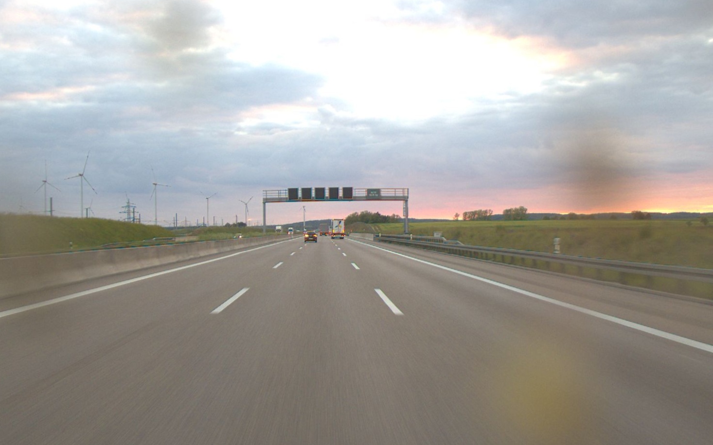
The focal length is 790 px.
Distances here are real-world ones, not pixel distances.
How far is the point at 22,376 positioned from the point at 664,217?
25.8m

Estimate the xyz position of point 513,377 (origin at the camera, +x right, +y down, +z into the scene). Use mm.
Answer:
(1678, 1583, 8416)

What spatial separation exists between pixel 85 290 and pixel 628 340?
12.9 metres

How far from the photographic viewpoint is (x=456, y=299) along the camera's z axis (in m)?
17.9

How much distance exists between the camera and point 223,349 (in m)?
10.1

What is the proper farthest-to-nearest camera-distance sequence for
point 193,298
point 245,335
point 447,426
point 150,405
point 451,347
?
1. point 193,298
2. point 245,335
3. point 451,347
4. point 150,405
5. point 447,426

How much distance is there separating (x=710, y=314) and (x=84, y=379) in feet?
39.2

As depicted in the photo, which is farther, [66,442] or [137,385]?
[137,385]

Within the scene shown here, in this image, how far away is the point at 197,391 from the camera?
295 inches

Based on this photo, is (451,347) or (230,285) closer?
(451,347)

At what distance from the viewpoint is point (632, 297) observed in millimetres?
18988

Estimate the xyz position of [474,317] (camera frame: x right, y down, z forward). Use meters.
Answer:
(2.13, 1.65, 14.20)

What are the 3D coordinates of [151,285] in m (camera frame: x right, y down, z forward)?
(-5.56, 1.64, 21.13)

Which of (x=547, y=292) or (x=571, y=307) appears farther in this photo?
(x=547, y=292)

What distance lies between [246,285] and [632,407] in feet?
50.9

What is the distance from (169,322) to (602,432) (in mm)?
8435

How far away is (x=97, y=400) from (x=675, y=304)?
45.3 ft

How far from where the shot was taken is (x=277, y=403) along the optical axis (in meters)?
6.94

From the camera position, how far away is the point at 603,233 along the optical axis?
35.3 metres

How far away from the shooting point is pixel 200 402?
6896mm

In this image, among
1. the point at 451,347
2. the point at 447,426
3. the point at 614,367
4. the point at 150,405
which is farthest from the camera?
the point at 451,347

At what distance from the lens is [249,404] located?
6.90 metres

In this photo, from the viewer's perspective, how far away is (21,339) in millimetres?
10588
